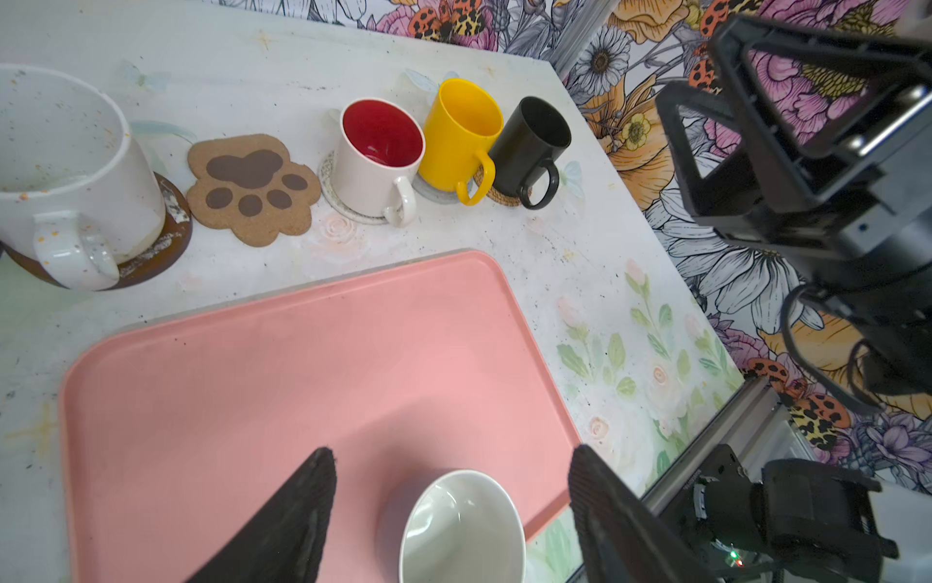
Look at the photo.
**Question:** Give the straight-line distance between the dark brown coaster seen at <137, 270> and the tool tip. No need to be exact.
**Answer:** approx. 30 centimeters

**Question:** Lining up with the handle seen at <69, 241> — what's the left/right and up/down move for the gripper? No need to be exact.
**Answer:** left: 21 centimeters, up: 3 centimeters

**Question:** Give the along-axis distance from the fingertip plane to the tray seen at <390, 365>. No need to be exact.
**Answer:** approx. 19 centimeters

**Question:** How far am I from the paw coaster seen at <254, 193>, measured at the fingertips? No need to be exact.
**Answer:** approx. 33 centimeters

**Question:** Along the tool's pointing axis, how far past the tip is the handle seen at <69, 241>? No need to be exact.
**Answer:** approx. 11 centimeters

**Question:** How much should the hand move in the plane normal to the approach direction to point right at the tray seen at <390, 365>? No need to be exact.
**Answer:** left: 6 centimeters, down: 12 centimeters

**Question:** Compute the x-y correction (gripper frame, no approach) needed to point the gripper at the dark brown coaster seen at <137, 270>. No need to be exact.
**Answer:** left: 25 centimeters, down: 2 centimeters

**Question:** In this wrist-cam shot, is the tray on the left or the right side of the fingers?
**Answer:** left

